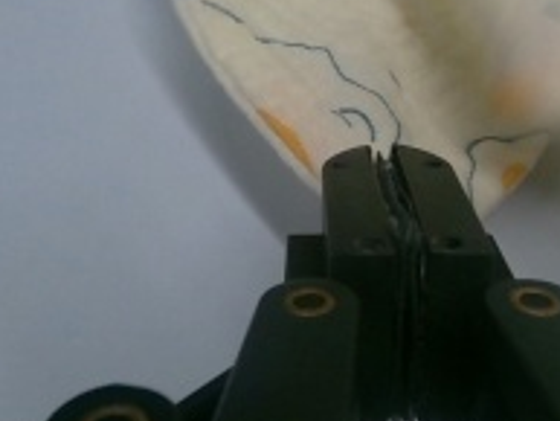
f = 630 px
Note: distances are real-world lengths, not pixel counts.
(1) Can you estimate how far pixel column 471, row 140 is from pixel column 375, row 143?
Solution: 21 millimeters.
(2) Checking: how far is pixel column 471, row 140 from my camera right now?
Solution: 134 millimeters.
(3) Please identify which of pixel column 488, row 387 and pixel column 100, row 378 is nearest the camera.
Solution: Pixel column 488, row 387.
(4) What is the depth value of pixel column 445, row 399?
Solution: 78 millimeters.
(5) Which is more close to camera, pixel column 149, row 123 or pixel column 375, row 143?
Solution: Pixel column 375, row 143.
